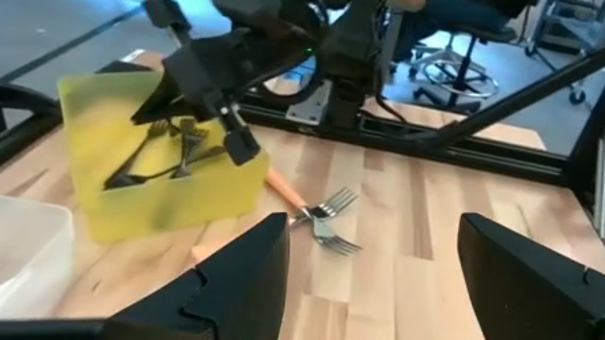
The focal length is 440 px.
**delta depth point (500,23) vs point (159,207) (inches)?**
67.3

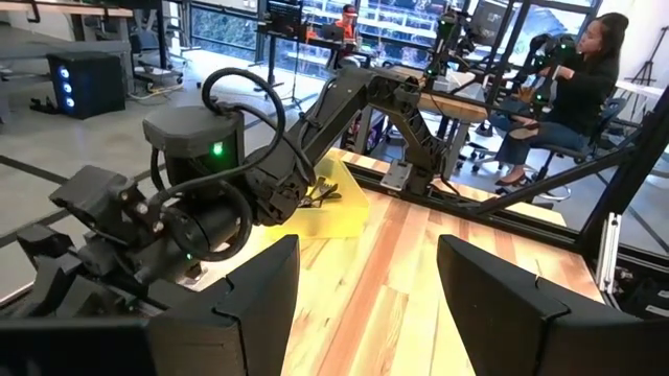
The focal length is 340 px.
**delta depth point (3,145) vs point (607,238) (inches)?**
63.2

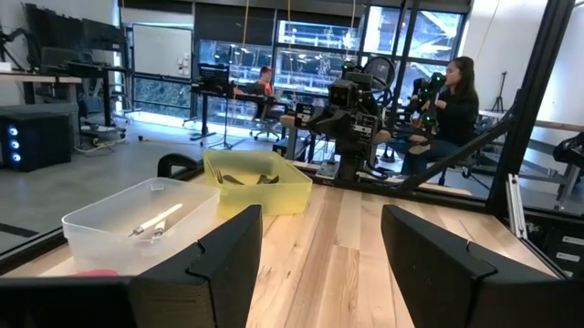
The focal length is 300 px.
**delta depth point (510,200) vs point (209,209) (inches)?**
7.8

